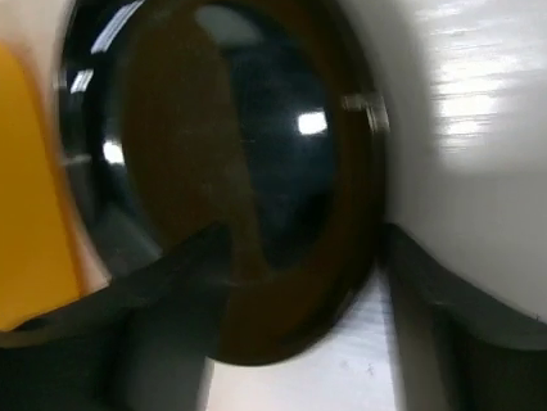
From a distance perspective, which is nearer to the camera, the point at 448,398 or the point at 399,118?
the point at 448,398

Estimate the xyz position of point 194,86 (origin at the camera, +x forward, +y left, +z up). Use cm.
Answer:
(17.3, 2.7, 4.1)

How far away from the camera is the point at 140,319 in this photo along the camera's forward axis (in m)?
0.084

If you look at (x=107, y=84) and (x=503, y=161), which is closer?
(x=503, y=161)

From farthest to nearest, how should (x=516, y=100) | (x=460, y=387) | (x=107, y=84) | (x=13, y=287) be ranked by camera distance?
(x=13, y=287) > (x=107, y=84) > (x=516, y=100) > (x=460, y=387)

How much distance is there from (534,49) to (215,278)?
9.6 cm

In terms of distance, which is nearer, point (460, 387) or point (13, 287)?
point (460, 387)

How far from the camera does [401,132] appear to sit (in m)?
0.136

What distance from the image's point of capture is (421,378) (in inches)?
3.38

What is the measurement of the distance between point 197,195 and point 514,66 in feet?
0.375

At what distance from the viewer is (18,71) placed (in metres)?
0.242

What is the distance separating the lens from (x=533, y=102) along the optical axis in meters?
0.113

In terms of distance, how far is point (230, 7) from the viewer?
153mm

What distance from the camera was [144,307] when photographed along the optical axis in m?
0.088

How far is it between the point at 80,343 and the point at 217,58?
115 mm

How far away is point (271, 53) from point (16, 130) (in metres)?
0.144

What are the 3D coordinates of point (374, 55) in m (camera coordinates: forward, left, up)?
(0.136, -0.028, 0.042)

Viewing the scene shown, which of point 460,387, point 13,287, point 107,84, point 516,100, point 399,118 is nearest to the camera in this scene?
point 460,387

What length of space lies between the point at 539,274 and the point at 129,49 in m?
0.156

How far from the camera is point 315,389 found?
0.181m

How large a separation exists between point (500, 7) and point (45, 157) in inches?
8.27

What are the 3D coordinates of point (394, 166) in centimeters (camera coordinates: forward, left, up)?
(14.0, -3.4, 1.1)

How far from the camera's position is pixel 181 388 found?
10.5cm
